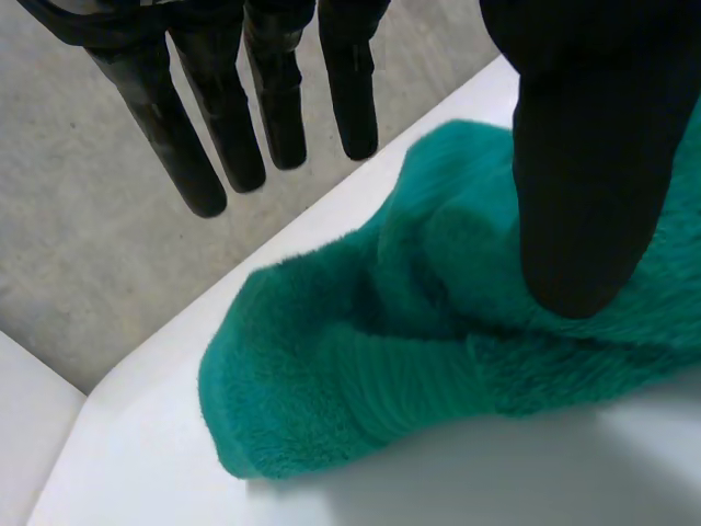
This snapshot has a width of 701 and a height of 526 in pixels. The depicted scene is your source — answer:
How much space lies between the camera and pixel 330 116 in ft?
1.68

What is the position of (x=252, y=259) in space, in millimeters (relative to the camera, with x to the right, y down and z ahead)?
(-115, -9, 501)

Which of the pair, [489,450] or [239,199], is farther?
[239,199]

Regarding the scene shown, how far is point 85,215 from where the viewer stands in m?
0.46

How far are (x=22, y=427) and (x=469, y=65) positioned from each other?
0.62 metres

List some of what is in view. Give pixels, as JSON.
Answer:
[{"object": "towel", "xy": [405, 361]}]

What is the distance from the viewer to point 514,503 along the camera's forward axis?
0.393ft

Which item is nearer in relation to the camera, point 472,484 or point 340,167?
point 472,484

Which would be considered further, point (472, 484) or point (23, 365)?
point (23, 365)

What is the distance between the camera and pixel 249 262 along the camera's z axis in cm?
50.0

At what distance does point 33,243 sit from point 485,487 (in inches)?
19.66

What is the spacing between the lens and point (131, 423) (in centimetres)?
33.8

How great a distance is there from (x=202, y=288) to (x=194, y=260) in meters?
0.04

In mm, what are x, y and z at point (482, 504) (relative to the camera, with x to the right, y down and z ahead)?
(38, 70, 125)

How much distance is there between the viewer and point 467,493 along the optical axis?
13.0 centimetres

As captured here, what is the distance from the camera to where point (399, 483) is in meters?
0.15

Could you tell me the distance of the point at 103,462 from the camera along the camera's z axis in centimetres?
31.4

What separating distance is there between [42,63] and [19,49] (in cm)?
1.9
